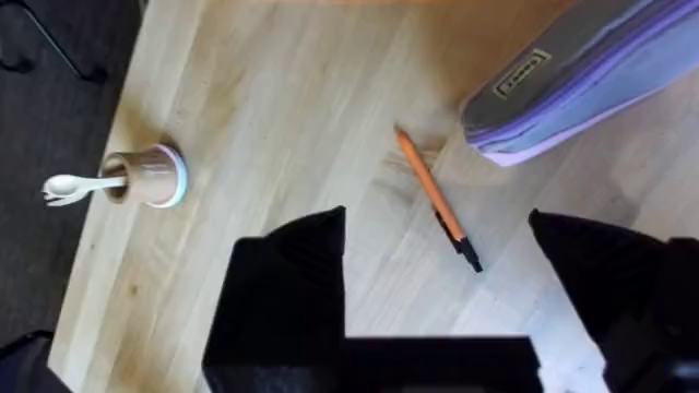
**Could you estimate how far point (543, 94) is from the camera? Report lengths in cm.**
25.0 centimeters

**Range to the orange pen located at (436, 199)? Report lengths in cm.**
36.6 centimeters

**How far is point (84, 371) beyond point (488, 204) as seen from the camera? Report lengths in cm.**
28.2 centimeters

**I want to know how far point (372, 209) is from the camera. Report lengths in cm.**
40.0 centimeters

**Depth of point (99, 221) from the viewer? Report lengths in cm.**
57.4 centimeters

